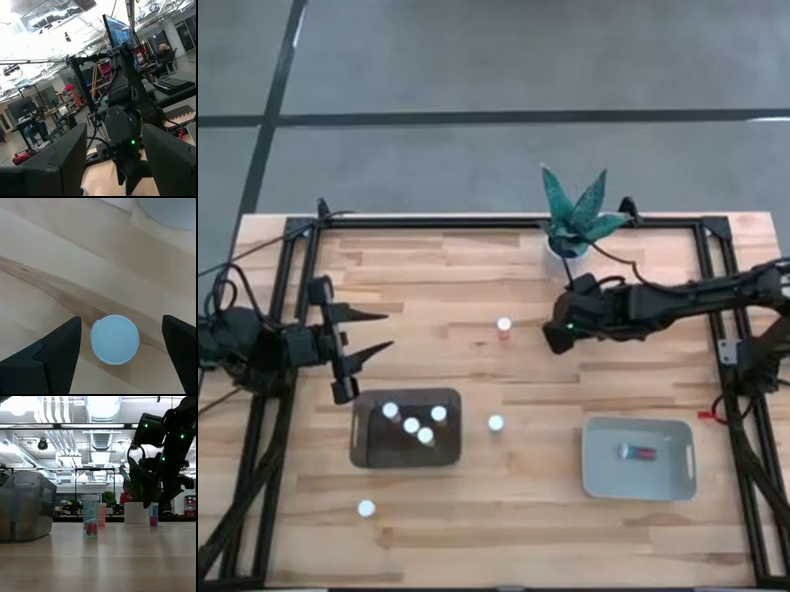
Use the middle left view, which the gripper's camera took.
Q1. What left-right shift would put the TCP in line with the round white cap located at (114, 339)?
A1. Left by 8 mm

